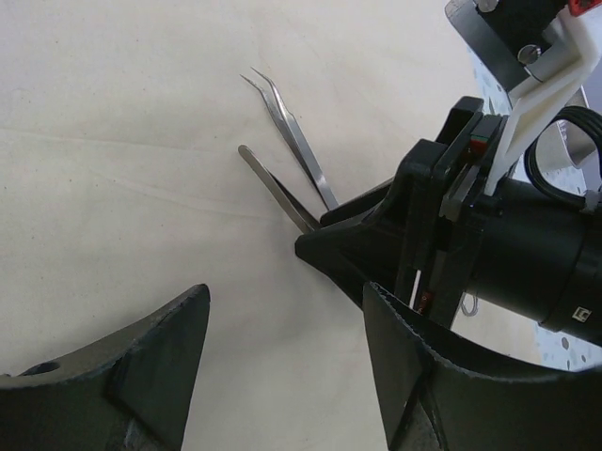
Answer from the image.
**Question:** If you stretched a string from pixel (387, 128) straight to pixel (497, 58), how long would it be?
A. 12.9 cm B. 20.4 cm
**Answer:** B

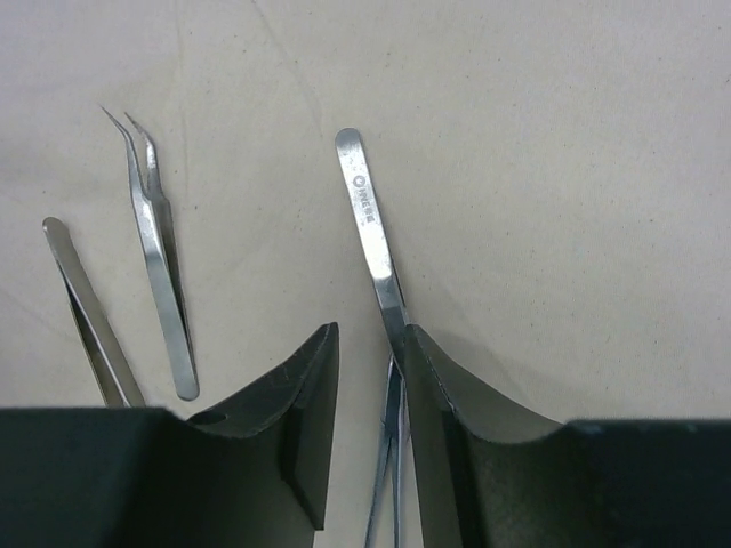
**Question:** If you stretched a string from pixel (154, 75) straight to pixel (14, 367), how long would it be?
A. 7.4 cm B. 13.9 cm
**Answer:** B

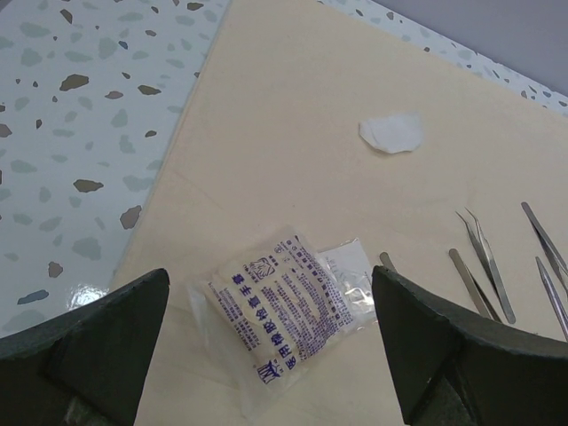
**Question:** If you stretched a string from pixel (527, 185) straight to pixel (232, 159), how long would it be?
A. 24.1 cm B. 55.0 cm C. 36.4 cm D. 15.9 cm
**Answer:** C

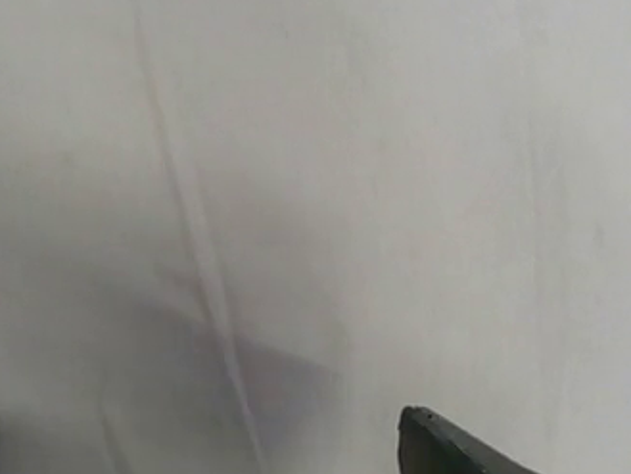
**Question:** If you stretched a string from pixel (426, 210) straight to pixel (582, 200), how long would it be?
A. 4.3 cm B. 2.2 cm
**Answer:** A

